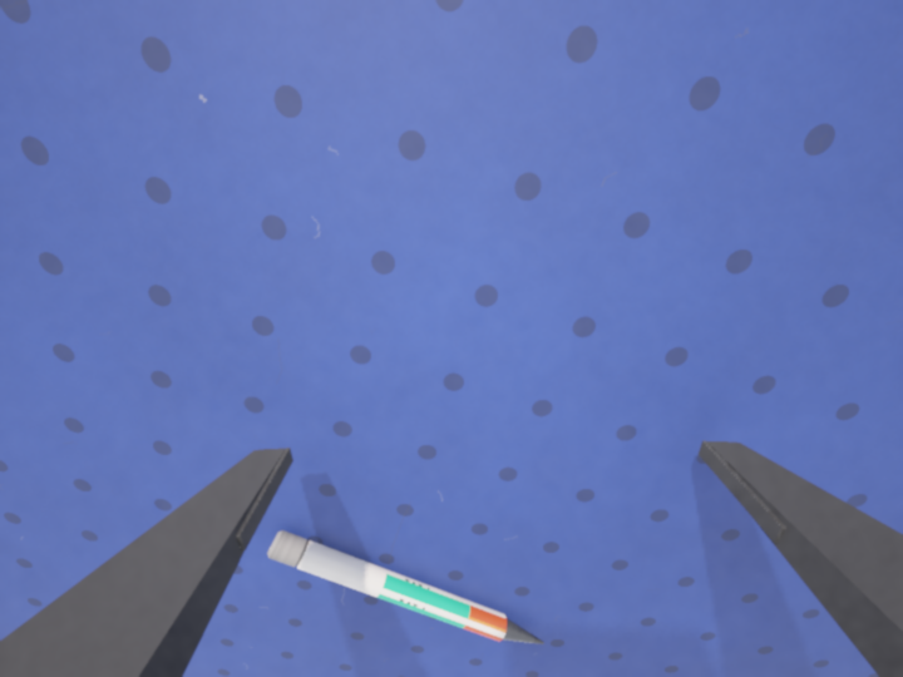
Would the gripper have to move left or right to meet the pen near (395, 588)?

left

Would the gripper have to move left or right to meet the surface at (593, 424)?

right

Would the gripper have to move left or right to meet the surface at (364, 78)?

left

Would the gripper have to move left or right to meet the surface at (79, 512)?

left

